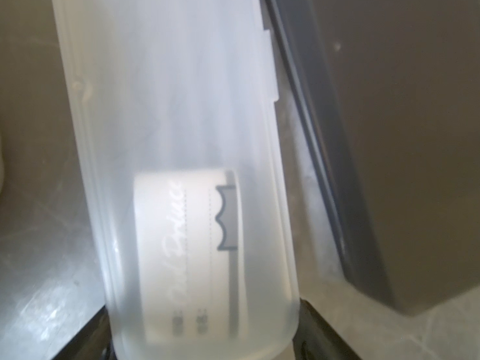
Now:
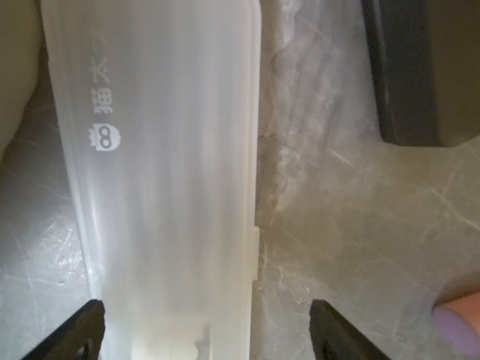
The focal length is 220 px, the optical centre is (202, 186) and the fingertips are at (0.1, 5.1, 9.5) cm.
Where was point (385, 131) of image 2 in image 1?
[347, 274]
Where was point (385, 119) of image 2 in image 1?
[345, 265]
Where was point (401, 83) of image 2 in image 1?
[352, 238]
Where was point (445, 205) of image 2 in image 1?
[428, 354]
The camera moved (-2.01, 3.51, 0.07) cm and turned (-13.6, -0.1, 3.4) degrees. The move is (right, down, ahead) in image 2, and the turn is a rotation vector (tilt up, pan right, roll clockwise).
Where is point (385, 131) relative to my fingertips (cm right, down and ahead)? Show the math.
Match in image 1: (347, 274)
Lens distortion: small, but non-square pixels can throw off triangulation
Depth: about 10.6 cm
Right of the camera: about 8.8 cm
Down from the camera: about -2.5 cm
Offset = (right, down, depth) - fingertips = (8.8, -2.5, 10.6) - (0.1, 5.1, 9.5) = (8.7, -7.6, 1.1) cm
Is that point where the fingertips would close? no
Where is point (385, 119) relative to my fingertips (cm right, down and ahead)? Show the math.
Match in image 1: (345, 265)
Lens distortion: small, but non-square pixels can throw off triangulation
Depth: about 10.3 cm
Right of the camera: about 8.6 cm
Down from the camera: about -2.9 cm
Offset = (right, down, depth) - fingertips = (8.6, -2.9, 10.3) - (0.1, 5.1, 9.5) = (8.5, -8.0, 0.8) cm
Is that point where the fingertips would close? no
